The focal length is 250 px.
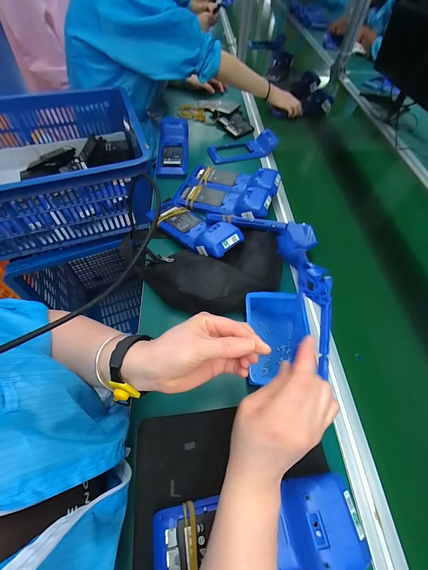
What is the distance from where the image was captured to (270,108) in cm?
89.8

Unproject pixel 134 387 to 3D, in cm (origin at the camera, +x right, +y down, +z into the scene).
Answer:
(-8.4, 10.9, 26.9)

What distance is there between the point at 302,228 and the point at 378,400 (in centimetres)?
114.9

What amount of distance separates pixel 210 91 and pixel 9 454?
3.667 feet

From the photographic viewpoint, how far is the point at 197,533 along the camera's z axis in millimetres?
282

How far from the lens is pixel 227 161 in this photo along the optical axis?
719 millimetres

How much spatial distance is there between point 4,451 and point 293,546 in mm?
303

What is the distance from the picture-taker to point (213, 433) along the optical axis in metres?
0.350

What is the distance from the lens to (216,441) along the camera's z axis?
345 millimetres

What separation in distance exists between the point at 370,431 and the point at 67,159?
1.561 m

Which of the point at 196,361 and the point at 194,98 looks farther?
the point at 194,98

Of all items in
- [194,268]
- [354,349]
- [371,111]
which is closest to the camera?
[194,268]

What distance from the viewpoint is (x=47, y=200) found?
20.20 inches

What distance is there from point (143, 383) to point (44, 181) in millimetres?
445

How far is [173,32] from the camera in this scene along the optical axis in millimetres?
654

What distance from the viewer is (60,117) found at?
69.5 cm

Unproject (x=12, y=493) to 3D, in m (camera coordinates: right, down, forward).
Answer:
(-0.143, 0.148, 0.181)

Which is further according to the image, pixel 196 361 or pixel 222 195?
pixel 222 195

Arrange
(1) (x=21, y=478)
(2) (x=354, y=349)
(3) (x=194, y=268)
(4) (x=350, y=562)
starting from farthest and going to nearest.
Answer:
(2) (x=354, y=349)
(3) (x=194, y=268)
(4) (x=350, y=562)
(1) (x=21, y=478)

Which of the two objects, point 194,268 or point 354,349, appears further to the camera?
point 354,349

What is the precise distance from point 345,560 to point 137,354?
11.45 inches

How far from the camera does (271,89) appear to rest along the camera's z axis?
87.1cm

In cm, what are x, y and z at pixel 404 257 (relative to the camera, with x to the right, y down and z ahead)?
(84.7, -12.1, 112.5)
